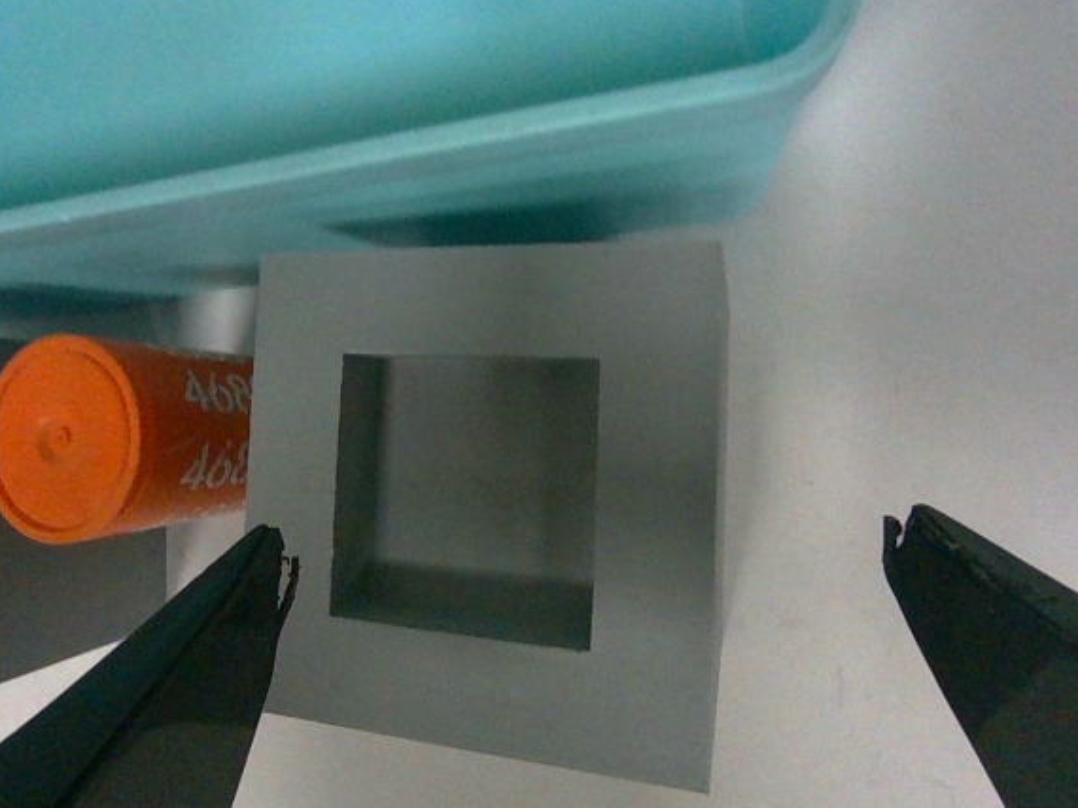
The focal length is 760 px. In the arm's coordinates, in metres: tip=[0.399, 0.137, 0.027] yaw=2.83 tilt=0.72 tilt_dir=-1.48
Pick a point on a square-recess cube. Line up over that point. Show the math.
Square-recess cube: at (666, 392)
Where the gripper would land: (597, 517)
Offset right in the image ≈ 0.012 m
Offset up in the image ≈ 0.022 m
Image right, in the arm's axes = (cos(yaw), sin(yaw)) = (cos(2.83), sin(2.83)) = (-0.952, 0.307)
Image up, in the arm's axes = (-sin(yaw), cos(yaw)) = (-0.307, -0.952)
Move = offset right × image right + offset up × image up = 0.012 × (-0.952, 0.307) + 0.022 × (-0.307, -0.952) = (-0.018, -0.017) m
Target = tip + move = (0.399, 0.137) + (-0.018, -0.017) = (0.381, 0.120) m
Distance to move = √((-0.018)² + (-0.017)²) = 0.025 m
Lined up before the move (within 0.02 m)? 0.025 ≥ 0.02, so no
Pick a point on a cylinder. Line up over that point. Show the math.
Cylinder: at (82, 439)
Where the gripper would land: (597, 517)
Offset right in the image ≈ -0.114 m
Offset up in the image ≈ 0.013 m
Image right, in the arm's axes = (cos(yaw), sin(yaw)) = (cos(2.83), sin(2.83)) = (-0.952, 0.307)
Image up, in the arm's axes = (-sin(yaw), cos(yaw)) = (-0.307, -0.952)
Move = offset right × image right + offset up × image up = -0.114 × (-0.952, 0.307) + 0.013 × (-0.307, -0.952) = (0.105, -0.047) m
Target = tip + move = (0.399, 0.137) + (0.105, -0.047) = (0.504, 0.090) m
Distance to move = √(0.105² + (-0.047)²) = 0.115 m
Lined up before the move (within 0.02 m)? 0.115 ≥ 0.02, so no
